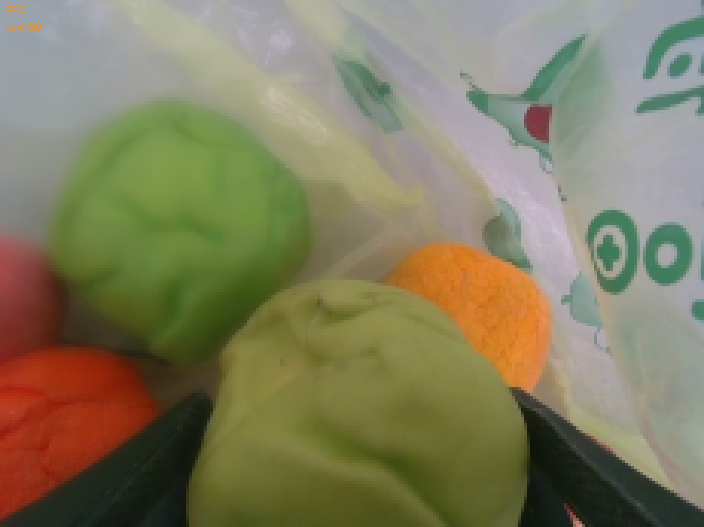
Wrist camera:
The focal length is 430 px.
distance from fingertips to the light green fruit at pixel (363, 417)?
2.9 cm

